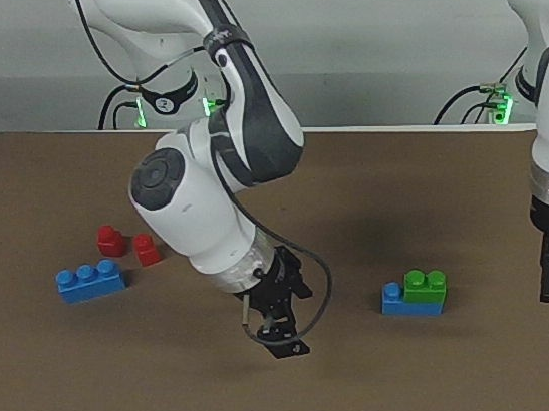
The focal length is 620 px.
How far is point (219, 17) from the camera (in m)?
0.692
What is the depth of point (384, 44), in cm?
183.3
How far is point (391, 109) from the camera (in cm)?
203.9
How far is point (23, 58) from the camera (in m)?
1.805
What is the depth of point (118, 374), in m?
0.929
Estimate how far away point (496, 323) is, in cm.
99.6
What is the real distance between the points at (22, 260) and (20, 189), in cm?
16.6
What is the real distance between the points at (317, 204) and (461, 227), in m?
0.265
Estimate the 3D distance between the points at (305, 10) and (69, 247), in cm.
99.7
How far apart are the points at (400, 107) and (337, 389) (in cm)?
131.2
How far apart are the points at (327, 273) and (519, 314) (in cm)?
32.5
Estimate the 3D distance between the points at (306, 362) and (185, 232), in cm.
37.2
